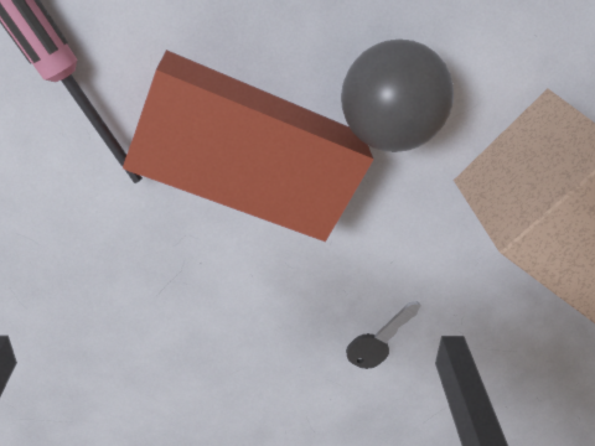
the screwdriver near column 51, row 58 range from camera:
21.3 cm
the box near column 581, row 221 range from camera:
21.1 cm
the block near column 246, row 149 range from camera:
22.4 cm
the key near column 377, row 342 range from camera:
31.6 cm
the ball near column 397, row 96 range from camera:
20.3 cm
pixel column 513, row 4 range from camera:
22.9 cm
pixel column 420, row 6 depth (from camera):
22.7 cm
range to pixel column 433, row 259:
29.2 cm
